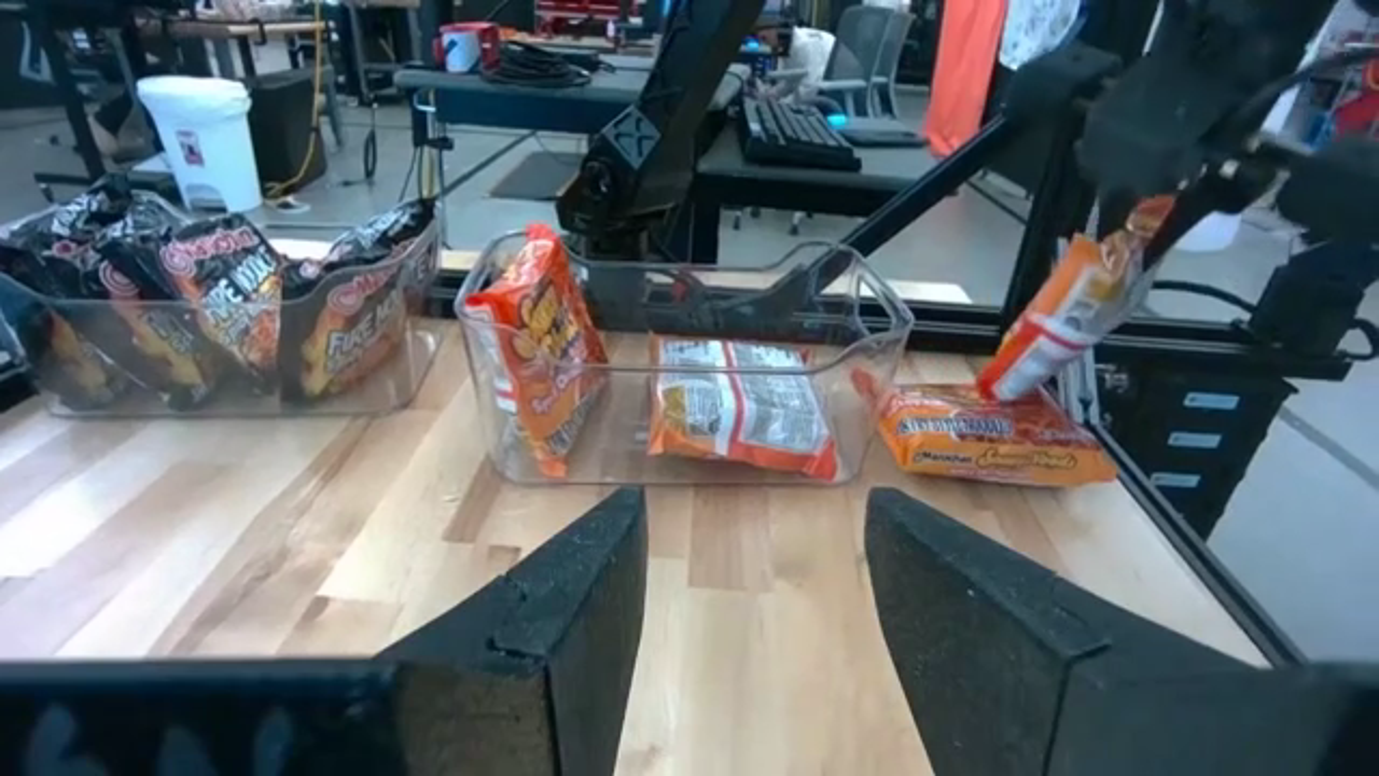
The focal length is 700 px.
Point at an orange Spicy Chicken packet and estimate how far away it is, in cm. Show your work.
Position in the image: (955, 434)
Edge pixels: (993, 482), (1000, 404)
Size in pixels = sqrt((1000 - 993)**2 + (482 - 404)**2) = 78 px
Actual size ~ 4.9 cm
Distance = focal length * actual size / size in pixels = 700 * 4.9 / 78 = 44.0 cm
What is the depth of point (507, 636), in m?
0.062
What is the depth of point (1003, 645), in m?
0.067
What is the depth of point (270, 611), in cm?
31.4
